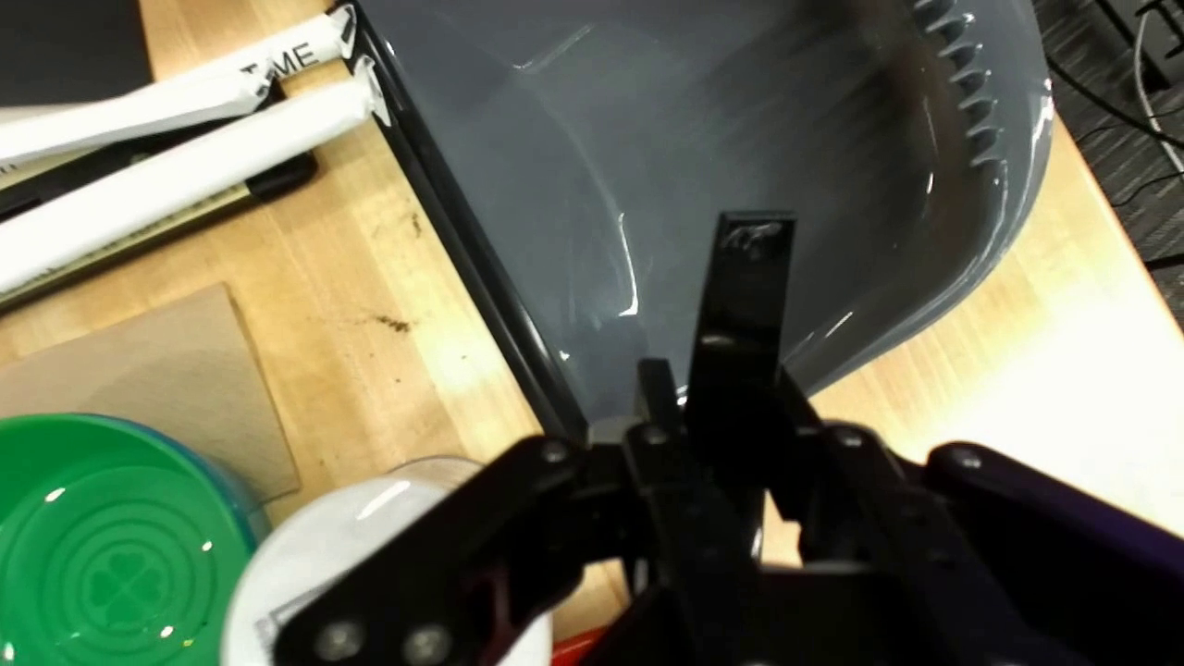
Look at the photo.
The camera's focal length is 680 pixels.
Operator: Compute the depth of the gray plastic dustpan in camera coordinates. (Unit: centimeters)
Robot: 27 centimeters
